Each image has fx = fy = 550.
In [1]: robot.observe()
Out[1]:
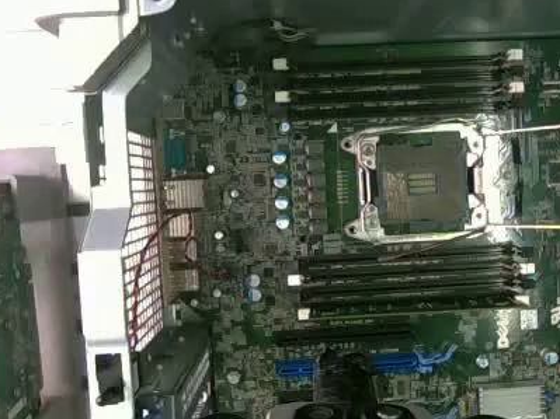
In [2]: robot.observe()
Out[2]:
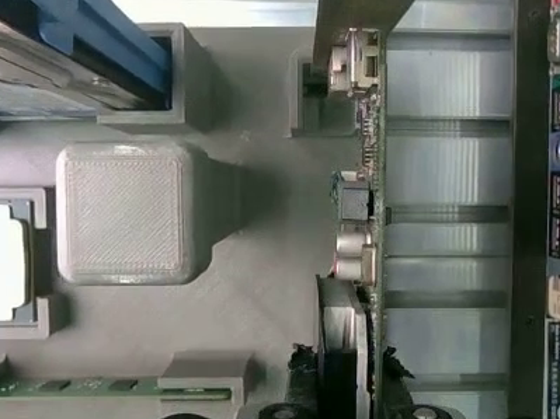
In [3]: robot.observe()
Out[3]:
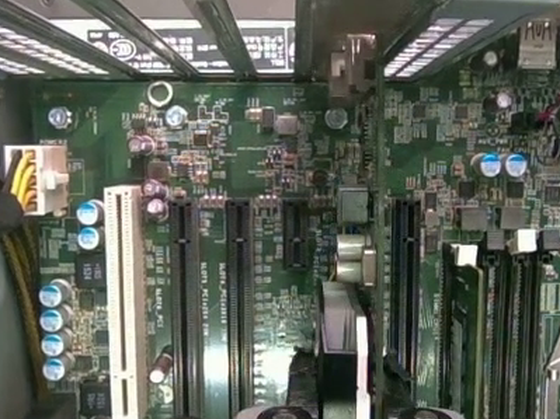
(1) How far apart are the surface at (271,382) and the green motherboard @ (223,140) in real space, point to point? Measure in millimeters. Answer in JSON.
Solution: {"answer_mm": 93}
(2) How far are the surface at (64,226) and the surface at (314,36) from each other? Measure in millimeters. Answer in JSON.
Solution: {"answer_mm": 124}
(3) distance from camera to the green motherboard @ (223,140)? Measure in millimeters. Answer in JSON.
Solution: {"answer_mm": 205}
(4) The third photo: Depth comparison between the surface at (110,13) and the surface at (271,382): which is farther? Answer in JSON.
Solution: {"answer": "surface at (271,382)"}
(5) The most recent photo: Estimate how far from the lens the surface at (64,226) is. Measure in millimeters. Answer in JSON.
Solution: {"answer_mm": 208}
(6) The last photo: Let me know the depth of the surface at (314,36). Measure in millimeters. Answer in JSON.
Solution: {"answer_mm": 136}
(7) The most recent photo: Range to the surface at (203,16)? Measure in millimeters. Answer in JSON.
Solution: {"answer_mm": 114}
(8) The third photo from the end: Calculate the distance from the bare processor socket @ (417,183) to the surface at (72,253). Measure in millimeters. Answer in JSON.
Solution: {"answer_mm": 236}
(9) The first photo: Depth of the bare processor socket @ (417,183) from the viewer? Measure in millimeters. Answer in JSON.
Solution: {"answer_mm": 353}
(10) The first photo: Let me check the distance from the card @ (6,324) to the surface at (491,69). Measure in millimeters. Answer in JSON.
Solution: {"answer_mm": 331}
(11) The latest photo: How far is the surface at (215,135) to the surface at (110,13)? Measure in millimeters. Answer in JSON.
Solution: {"answer_mm": 93}
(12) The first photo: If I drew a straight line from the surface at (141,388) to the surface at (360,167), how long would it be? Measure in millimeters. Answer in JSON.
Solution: {"answer_mm": 185}
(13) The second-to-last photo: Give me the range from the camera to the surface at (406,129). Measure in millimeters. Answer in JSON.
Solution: {"answer_mm": 252}
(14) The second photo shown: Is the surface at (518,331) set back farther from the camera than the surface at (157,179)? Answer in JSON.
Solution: {"answer": true}
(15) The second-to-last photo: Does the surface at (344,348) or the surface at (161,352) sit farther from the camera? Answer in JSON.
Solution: {"answer": "surface at (161,352)"}
